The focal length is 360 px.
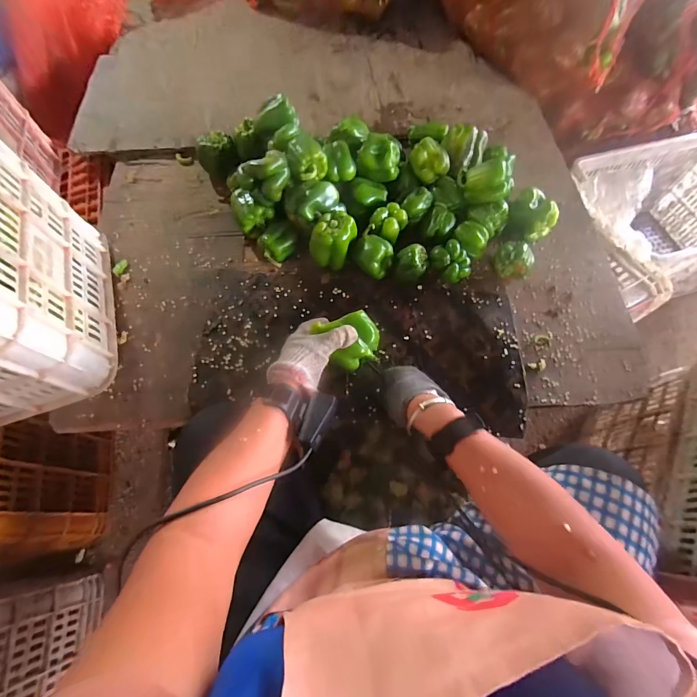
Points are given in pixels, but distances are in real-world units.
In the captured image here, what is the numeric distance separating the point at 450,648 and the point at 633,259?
0.827 m

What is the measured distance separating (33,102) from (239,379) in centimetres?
111.2

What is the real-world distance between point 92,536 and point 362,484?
1.985ft

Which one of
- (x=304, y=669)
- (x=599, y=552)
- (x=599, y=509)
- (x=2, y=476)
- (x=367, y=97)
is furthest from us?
(x=367, y=97)

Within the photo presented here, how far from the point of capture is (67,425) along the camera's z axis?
0.572m

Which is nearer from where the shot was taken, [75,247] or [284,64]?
[75,247]

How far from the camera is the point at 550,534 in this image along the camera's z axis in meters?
0.314

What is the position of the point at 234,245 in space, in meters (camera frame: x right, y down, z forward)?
(-0.227, -0.204, 0.707)

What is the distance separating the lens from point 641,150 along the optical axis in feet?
3.021

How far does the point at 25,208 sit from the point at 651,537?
93.1 centimetres

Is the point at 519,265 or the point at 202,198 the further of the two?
the point at 202,198

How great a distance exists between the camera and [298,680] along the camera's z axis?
17.1 cm

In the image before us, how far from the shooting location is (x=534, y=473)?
0.359 meters

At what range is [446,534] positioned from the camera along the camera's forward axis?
1.454ft

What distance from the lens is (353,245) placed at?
2.226 ft

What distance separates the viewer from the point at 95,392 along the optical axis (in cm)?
57.1

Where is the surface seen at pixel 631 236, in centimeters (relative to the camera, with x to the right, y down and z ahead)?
(57.6, -22.8, 73.9)

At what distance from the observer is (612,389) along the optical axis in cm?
60.5

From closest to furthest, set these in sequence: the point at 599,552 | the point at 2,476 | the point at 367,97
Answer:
the point at 599,552
the point at 2,476
the point at 367,97

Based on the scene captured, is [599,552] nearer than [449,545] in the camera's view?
Yes

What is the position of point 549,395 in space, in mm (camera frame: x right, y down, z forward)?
(337, 80, 600)

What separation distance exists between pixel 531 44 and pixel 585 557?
1.097 metres

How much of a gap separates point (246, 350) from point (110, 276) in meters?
0.313
